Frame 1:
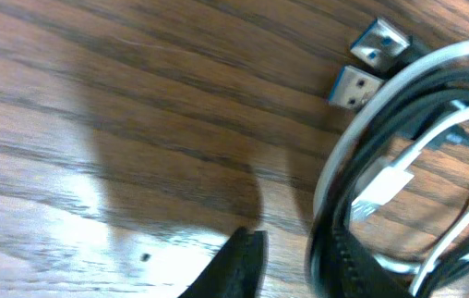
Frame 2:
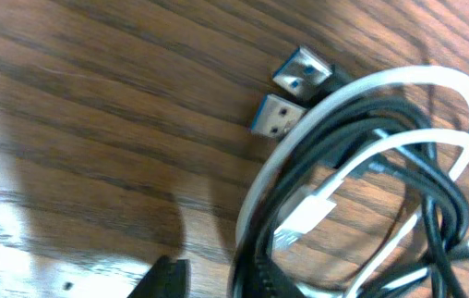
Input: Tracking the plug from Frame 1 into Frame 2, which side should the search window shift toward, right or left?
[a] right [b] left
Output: [b]
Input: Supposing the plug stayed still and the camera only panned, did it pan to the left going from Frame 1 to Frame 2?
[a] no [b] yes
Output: [a]
